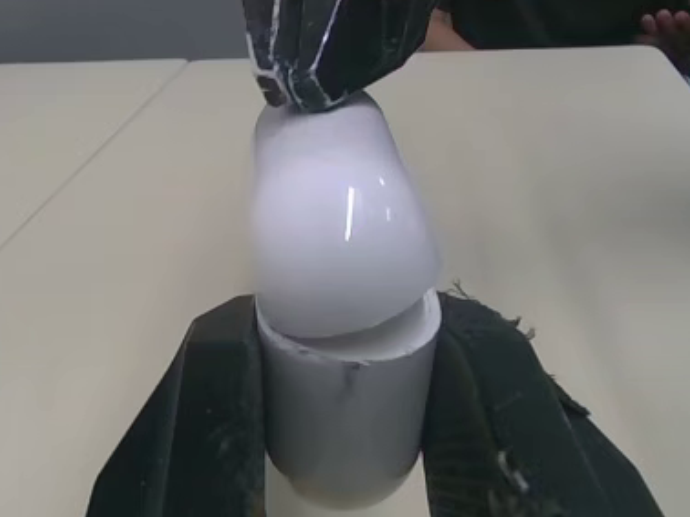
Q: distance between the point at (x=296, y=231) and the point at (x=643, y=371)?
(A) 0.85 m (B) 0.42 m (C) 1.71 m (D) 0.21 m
D
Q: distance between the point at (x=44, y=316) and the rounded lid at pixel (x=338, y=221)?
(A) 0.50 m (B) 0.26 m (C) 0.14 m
B
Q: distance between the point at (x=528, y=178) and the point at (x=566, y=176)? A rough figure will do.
0.02 m
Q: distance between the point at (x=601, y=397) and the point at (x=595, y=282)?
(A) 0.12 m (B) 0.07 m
B
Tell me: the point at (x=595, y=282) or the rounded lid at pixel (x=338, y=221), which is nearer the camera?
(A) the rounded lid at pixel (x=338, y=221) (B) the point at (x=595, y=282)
A
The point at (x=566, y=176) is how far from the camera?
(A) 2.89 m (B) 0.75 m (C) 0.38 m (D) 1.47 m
C
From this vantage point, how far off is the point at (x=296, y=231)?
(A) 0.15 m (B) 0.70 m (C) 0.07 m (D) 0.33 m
C
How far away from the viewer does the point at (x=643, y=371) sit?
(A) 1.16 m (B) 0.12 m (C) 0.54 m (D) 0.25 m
D
